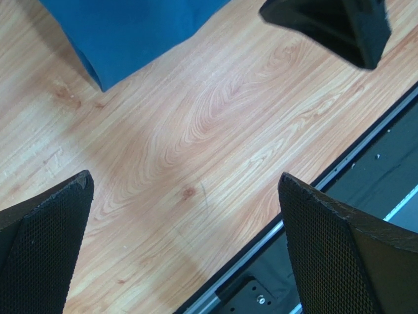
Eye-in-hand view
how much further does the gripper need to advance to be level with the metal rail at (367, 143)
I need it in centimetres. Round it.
20 centimetres
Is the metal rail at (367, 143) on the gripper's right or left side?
Right
